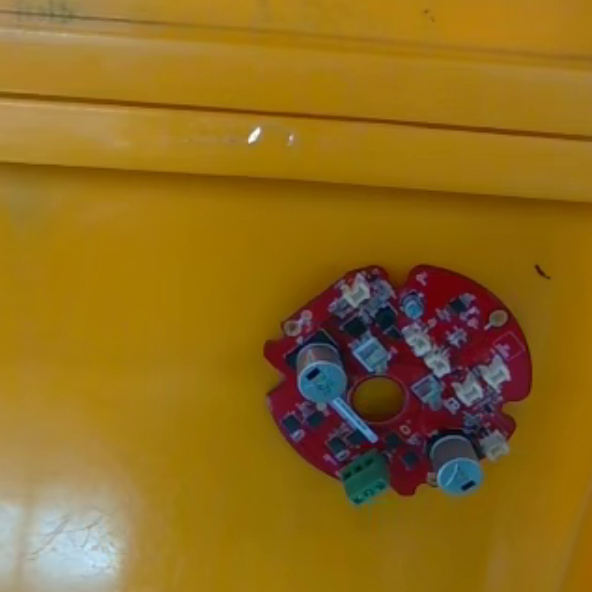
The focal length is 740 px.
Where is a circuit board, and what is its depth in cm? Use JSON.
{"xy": [451, 352], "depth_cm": 25.2}
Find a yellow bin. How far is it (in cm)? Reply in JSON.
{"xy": [55, 103], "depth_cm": 17.2}
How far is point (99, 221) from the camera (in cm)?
24.6
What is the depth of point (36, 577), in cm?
29.6
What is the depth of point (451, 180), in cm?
18.2
